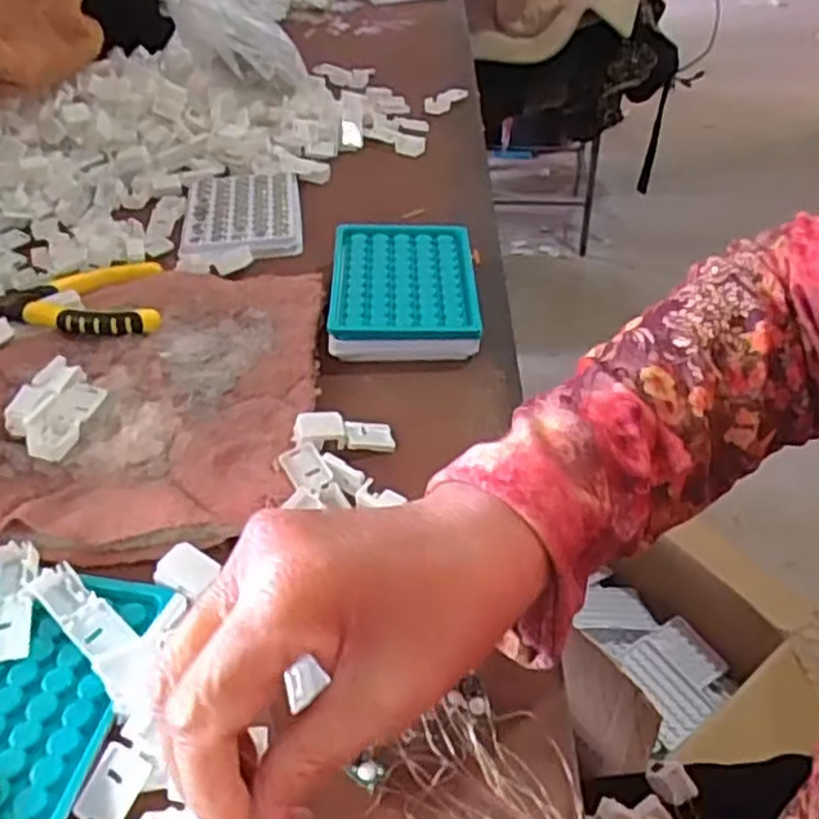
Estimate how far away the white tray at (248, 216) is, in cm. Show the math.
Edges: (183, 221), (302, 221)
Actual span ~ 9.7 cm
Apparent span = 302 - 183 = 119 px
Focal length ~ 800 px
Depth = focal length * actual span / apparent span = 800 * 9.7 / 119 = 65.2 cm
